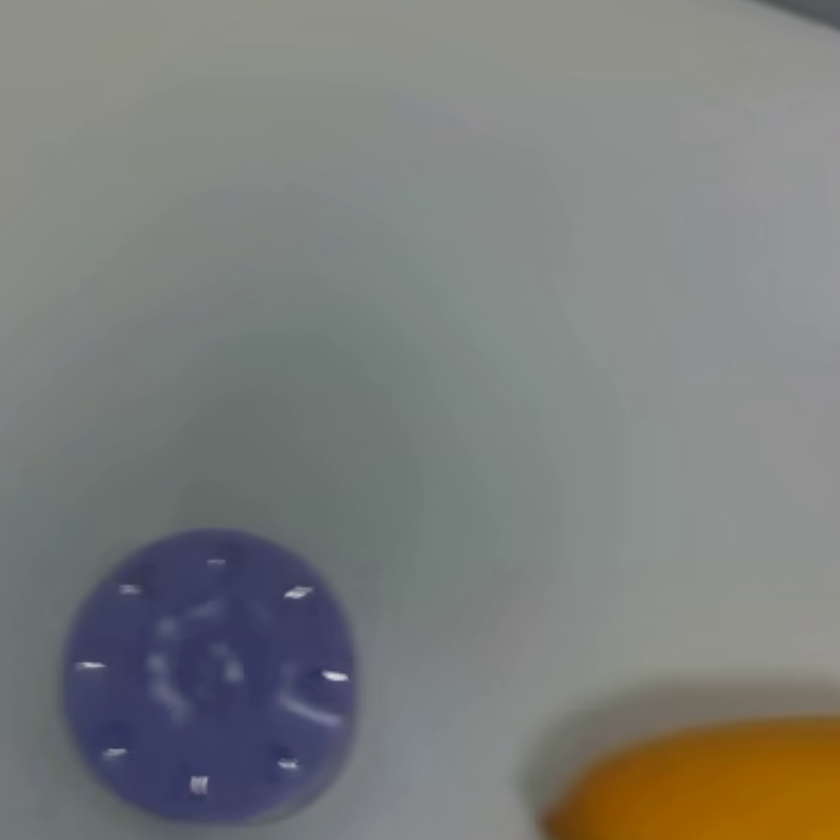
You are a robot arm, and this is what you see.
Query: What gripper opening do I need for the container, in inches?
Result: About 2.9 inches.
